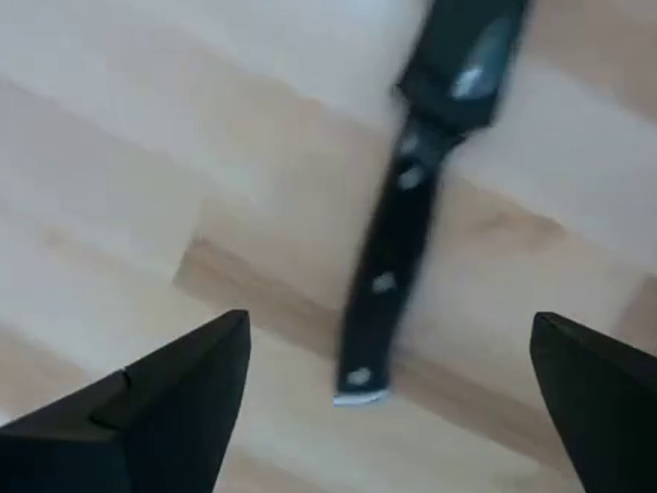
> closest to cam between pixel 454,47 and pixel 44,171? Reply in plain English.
Pixel 454,47 is closest.
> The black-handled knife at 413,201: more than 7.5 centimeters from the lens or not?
yes
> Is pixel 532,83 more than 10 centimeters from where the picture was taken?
yes
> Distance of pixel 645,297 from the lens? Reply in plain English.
Looks like 17.3 centimeters.
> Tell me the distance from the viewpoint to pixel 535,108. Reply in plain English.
16.4 centimeters.
